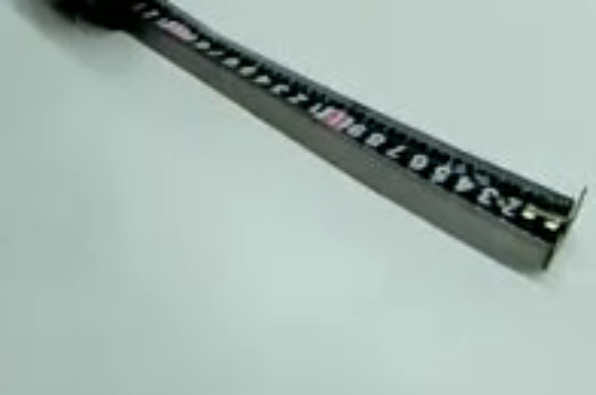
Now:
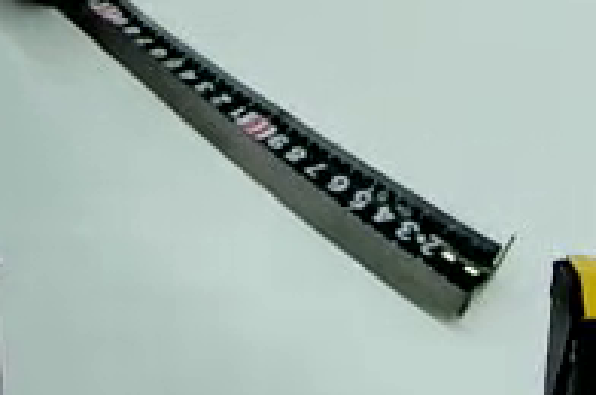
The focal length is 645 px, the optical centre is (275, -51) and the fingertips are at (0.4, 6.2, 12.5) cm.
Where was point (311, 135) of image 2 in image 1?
[388, 122]
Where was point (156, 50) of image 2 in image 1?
[228, 60]
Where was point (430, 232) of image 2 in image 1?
[509, 195]
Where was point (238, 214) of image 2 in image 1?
[322, 198]
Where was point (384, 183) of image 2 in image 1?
[462, 157]
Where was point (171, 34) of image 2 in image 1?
[240, 46]
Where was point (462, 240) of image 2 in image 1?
[538, 198]
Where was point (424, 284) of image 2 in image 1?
[505, 241]
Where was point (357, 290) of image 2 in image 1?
[443, 255]
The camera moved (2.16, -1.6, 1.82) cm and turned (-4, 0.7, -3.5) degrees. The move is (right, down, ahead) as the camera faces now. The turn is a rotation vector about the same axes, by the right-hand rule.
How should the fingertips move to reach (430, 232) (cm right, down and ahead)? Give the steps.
In image 1: (509, 195)
Lens distortion: large, but it mostly cancels out here
Corrected for the turn = (509, 195) rotated by (4, -0.7, 3.5) degrees = (481, 157)
Disparity in y = 157 − 232 = -75 px
Pixels from centre = 157 − (-51) = 208 px
Depth = (focal length × move down − pixels from centre × move ahead) ÷ disparity = (645 × (-1.6) − 208 × 1.82) ÷ (-75) = (-1032 − 378.56) ÷ (-75) = -1410.56 ÷ (-75) = 18.8 cm
Right of the camera ≈ 4.9 cm
Down from the camera ≈ 9.0 cm
Offset = (right, down, depth) − fingertips = (4.9, 9.0, 18.8) − (0.4, 6.2, 12.5) = (4.5, 2.8, 6.3) cm
Between the fingers? no
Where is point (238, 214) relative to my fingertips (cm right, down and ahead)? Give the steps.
In image 1: (322, 198)
Lens distortion: large, but it mostly cancels out here
Corrected for the turn = (322, 198) rotated by (4, -0.7, 3.5) degrees = (300, 149)
Disparity in y = 149 − 214 = -65 px
Pixels from centre = 149 − (-51) = 200 px
Depth = (focal length × move down − pixels from centre × move ahead) ÷ disparity = (645 × (-1.6) − 200 × 1.82) ÷ (-65) = (-1032 − 364) ÷ (-65) = -1396 ÷ (-65) = 21.5 cm
Right of the camera ≈ -1.3 cm
Down from the camera ≈ 9.3 cm
Offset = (right, down, depth) − fingertips = (-1.3, 9.3, 21.5) − (0.4, 6.2, 12.5) = (-1.7, 3.1, 9.0) cm
Between the fingers? no
